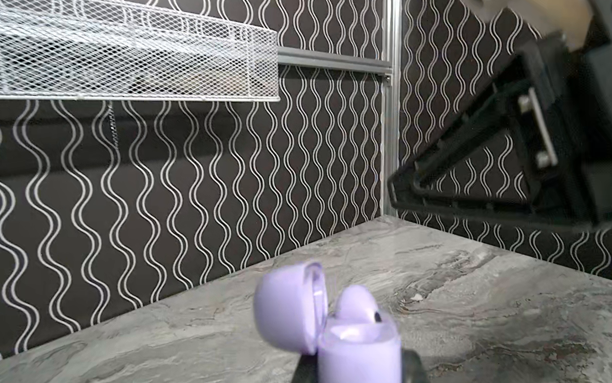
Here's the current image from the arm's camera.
Estimate how far from the lens the table at <566, 341> is. (in centimetres) Roughly is fine. 40
hey which is further back, the surface at <430, 321> or the surface at <538, 212> surface at <430, 321>
how far away is the surface at <538, 212> from the table at <566, 341>
(in centimetres) Roughly is fine. 45
Which is nearer to us in this shot, the surface at <125, 104> or the surface at <564, 187>? surface at <564, 187>
Is the surface at <208, 359> out past 60cm from the camera? No
I want to know how far the surface at <374, 231> is from the camera. (in centimetres) Roughly is fine. 83
